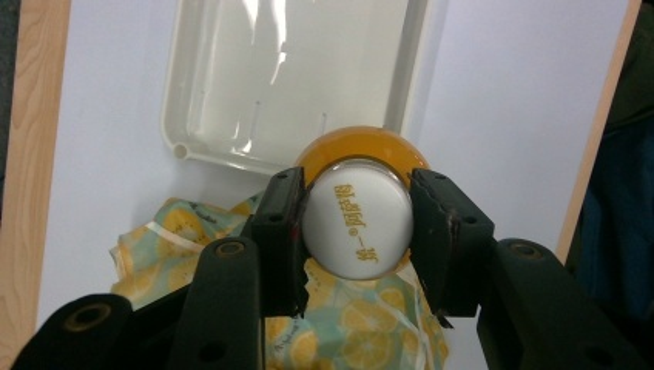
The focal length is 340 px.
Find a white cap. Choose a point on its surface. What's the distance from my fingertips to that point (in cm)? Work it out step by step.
Where the fingertips would meet: at (355, 207), depth ≈ 11.4 cm
White cap: at (357, 219), depth ≈ 9.4 cm
Forward = object depth - fingertip depth = 9.4 - 11.4 = -2.0 cm
Right of the fingertips ≈ -0.1 cm
Down from the fingertips ≈ 0.2 cm
Straight-line distance = √(forward² + right² + down²) = √((-2.0)² + (-0.1)² + 0.2²) = 2.0 cm
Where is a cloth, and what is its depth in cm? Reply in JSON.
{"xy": [369, 327], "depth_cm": 26.6}
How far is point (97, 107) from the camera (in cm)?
33.5
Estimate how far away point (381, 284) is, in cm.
28.0
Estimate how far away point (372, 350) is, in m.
0.29
